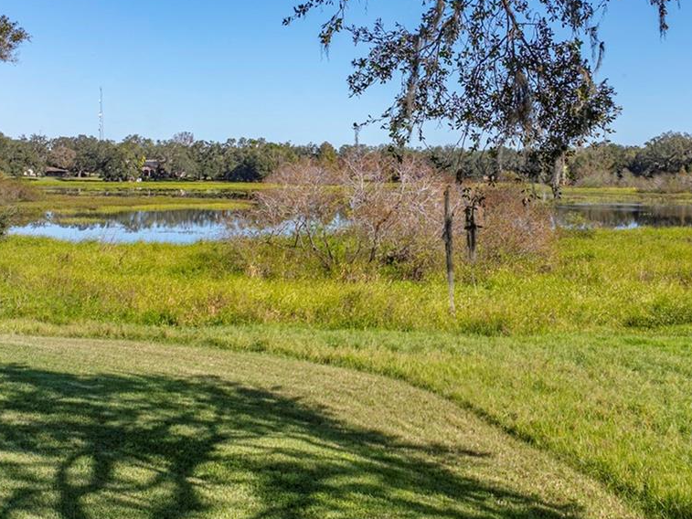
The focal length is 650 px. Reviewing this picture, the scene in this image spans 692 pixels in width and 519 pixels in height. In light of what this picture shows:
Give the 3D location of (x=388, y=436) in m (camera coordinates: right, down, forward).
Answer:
(0.43, 1.59, 6.17)

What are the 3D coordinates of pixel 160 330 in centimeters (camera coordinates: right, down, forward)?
(-300, 113, 1191)

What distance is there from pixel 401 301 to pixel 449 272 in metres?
1.47

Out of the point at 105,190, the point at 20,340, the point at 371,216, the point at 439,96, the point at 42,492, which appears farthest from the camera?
the point at 105,190

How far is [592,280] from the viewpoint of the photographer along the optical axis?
17612 mm

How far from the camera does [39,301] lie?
14.7 metres

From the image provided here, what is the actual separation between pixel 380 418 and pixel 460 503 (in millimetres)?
2163

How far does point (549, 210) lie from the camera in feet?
70.2

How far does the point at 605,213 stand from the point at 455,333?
38.8 metres

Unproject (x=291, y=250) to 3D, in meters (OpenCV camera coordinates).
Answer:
(-1.47, -0.34, 20.05)

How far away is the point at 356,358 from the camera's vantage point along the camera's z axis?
30.9ft

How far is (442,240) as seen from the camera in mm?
18662

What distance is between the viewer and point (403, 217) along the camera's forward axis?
1846 cm

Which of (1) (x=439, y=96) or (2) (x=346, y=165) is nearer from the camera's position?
(1) (x=439, y=96)

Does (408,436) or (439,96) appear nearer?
(439,96)

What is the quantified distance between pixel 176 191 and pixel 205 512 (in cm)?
7347

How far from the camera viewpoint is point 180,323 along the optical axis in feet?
42.4

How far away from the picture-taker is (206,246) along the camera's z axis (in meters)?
24.7

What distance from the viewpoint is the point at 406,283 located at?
54.9 feet

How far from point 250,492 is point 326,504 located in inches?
19.2

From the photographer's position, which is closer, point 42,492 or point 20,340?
point 42,492

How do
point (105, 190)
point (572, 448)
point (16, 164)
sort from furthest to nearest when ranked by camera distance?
1. point (105, 190)
2. point (16, 164)
3. point (572, 448)

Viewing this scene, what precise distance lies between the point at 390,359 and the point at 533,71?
555 centimetres
